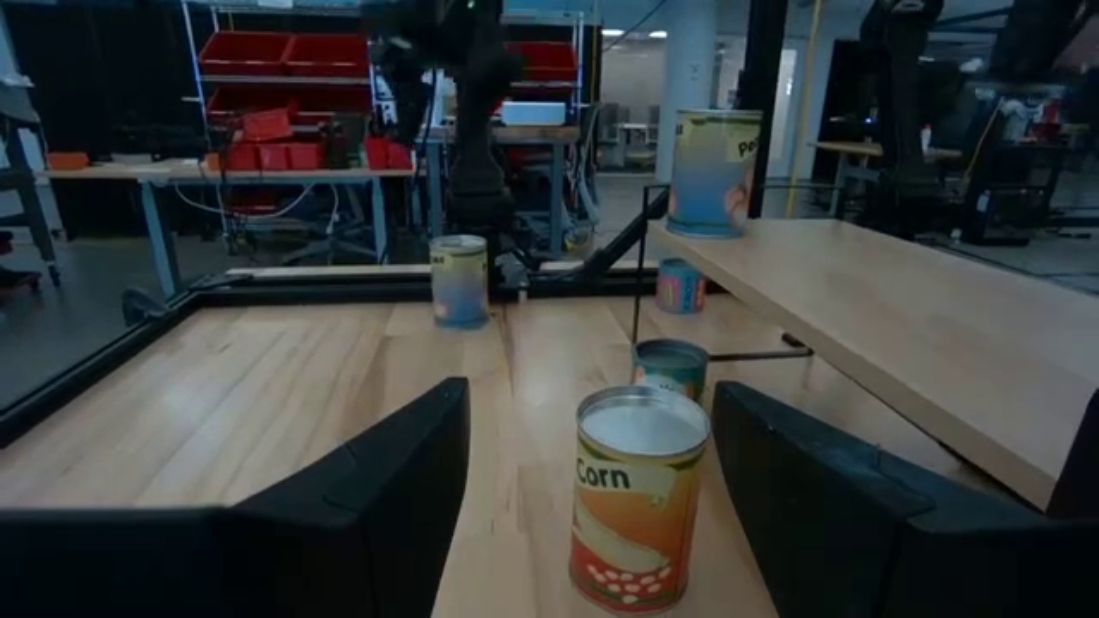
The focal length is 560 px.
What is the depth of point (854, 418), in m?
0.477
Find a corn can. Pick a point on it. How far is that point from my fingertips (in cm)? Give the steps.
Where the fingertips would meet: pixel (605, 411), depth ≈ 11.0 cm
Corn can: pixel (636, 500), depth ≈ 26.8 cm
Ahead = object depth - fingertip depth = 26.8 - 11.0 = 15.8 cm
Right of the fingertips ≈ 3.0 cm
Down from the fingertips ≈ 7.1 cm
Distance = √(ahead² + right² + down²) = √(15.8² + 3.0² + 7.1²) = 17.6 cm
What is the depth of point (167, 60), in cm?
357.6
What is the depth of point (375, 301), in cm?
74.8
